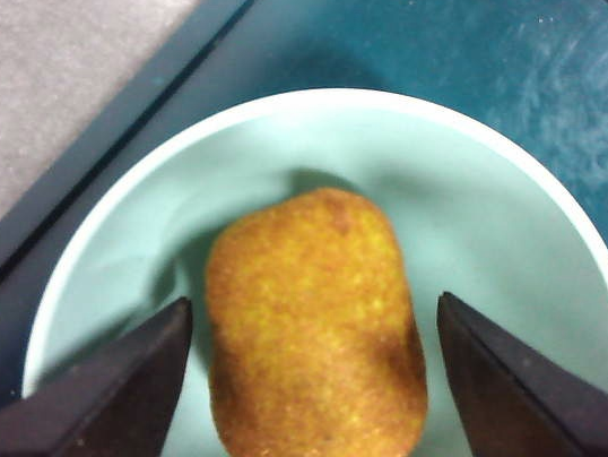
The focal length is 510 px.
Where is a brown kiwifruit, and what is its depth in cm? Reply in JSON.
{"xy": [314, 322], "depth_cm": 10.7}
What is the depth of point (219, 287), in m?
0.114
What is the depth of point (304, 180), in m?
0.144
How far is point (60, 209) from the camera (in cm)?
15.4
